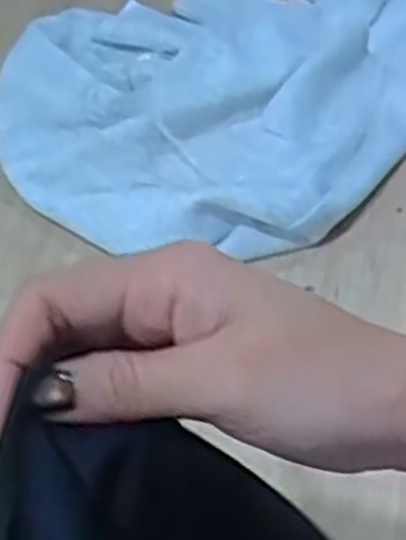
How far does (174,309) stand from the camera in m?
0.256

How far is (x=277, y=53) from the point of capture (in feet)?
2.427

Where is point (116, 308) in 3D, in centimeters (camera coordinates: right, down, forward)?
(-2.5, 1.1, 25.9)

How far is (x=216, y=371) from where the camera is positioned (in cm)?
25.0

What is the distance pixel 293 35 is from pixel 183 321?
0.564 m

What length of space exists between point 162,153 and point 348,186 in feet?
0.480

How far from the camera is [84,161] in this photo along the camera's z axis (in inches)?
26.31

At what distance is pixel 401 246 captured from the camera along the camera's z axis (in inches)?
24.41

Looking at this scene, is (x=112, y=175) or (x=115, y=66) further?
(x=115, y=66)

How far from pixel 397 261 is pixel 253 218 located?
10.6cm

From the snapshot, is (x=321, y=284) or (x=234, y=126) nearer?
(x=321, y=284)

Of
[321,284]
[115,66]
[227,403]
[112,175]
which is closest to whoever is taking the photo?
[227,403]

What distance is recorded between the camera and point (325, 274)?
0.593 meters

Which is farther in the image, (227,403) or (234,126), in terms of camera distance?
(234,126)

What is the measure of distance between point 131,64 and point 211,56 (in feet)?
0.221

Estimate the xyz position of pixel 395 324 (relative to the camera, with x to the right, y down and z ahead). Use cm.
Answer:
(13.3, 3.7, 60.4)

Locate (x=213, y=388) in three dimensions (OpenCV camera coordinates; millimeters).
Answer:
(3, 33, 250)

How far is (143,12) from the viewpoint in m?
0.760

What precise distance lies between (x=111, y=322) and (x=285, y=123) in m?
0.449

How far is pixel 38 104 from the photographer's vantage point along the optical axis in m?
0.734

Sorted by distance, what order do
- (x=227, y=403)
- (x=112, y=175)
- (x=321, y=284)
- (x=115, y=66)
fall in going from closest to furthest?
(x=227, y=403) → (x=321, y=284) → (x=112, y=175) → (x=115, y=66)

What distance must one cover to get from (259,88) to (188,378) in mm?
503

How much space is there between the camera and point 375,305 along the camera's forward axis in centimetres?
60.2
